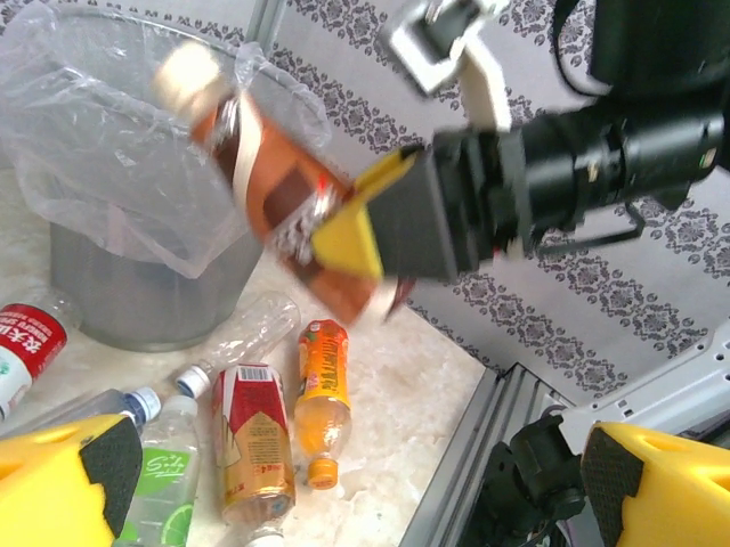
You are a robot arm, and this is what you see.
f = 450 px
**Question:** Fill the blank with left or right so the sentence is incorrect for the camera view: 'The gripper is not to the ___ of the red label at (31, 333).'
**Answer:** right

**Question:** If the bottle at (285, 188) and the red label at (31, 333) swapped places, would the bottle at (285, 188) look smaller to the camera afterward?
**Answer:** yes

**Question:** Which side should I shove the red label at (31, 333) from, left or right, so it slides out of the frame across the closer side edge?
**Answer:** right

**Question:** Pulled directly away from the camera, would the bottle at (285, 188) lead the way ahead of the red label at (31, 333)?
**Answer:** no

